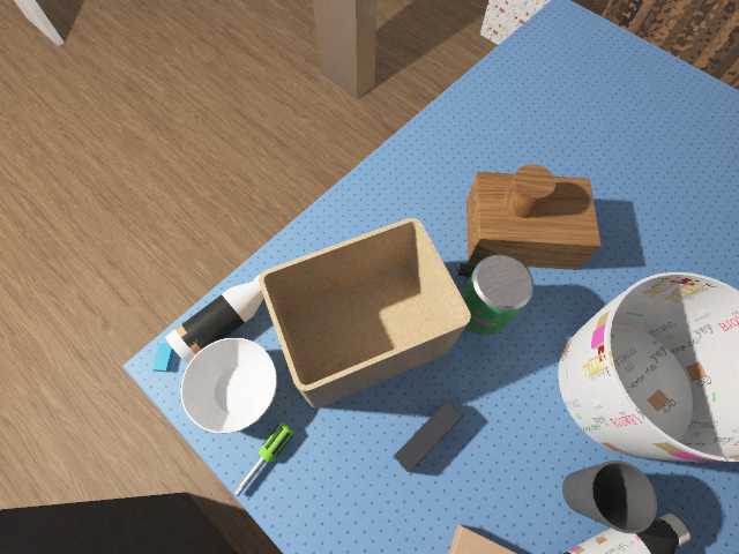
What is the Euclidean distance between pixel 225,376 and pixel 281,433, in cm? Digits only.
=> 11.0
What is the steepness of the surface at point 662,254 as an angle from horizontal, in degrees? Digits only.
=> 0
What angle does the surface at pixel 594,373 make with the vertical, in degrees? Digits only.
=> 2
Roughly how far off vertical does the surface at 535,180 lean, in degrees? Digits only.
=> 90
